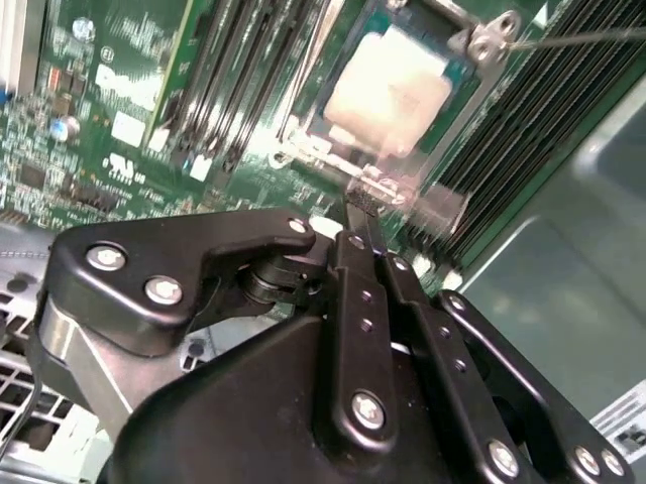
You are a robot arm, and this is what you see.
Depth comparison of the spot at column 172, row 255 and the thin metal rod seen at column 576, row 40: the farther is the thin metal rod seen at column 576, row 40.
Between the spot at column 232, row 222 and the spot at column 588, row 74, the nearer to the camera turns out to be the spot at column 232, row 222.
The scene depth at the spot at column 181, row 263 is 3.1 inches.
The camera sees the spot at column 133, row 226 at a depth of 3.2 inches.
The estimated depth of the spot at column 212, row 121 from the camera is 6.9 inches.
The spot at column 638, row 139 sits 6.4 inches from the camera.
